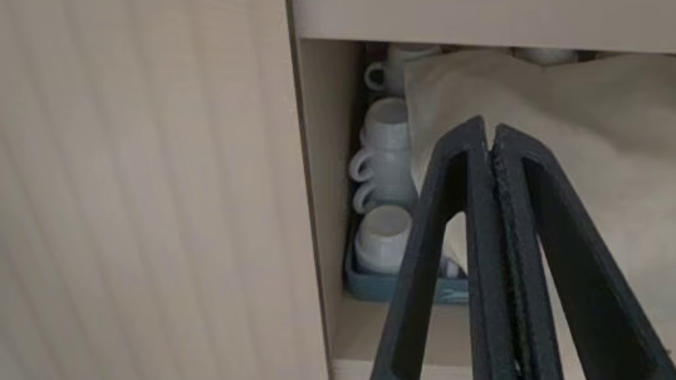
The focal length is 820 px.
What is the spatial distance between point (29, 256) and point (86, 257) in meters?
0.056

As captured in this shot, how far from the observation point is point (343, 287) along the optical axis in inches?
35.89

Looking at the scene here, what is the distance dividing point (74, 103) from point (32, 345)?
0.345m

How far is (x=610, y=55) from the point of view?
0.876 meters

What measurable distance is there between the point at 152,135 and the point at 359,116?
0.347m

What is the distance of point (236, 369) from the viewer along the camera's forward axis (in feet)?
2.862

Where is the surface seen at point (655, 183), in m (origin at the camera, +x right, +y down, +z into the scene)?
(0.316, -0.007, 0.789)

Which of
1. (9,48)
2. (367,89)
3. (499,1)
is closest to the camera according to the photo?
(499,1)

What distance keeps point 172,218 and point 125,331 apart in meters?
0.184

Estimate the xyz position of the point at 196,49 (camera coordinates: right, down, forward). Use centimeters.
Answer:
(-10.0, -10.2, 60.8)

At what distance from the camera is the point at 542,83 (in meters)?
0.856

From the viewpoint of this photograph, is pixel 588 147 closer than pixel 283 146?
No

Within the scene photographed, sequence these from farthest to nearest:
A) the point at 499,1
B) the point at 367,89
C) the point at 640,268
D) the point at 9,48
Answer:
the point at 367,89
the point at 640,268
the point at 9,48
the point at 499,1

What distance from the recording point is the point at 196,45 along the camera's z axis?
0.607 meters

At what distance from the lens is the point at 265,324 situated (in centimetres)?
81.4

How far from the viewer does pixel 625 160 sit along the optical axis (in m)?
0.801

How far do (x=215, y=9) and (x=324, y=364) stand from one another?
40.9 centimetres

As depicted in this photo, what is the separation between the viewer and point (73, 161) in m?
0.701

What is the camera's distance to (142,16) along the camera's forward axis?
597 mm

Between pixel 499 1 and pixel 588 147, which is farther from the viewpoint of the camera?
pixel 588 147

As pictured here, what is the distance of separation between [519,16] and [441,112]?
11.41 inches

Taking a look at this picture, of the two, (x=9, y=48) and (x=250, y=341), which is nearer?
(x=9, y=48)

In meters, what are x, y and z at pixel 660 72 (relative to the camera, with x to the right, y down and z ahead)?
(0.340, -0.124, 0.834)
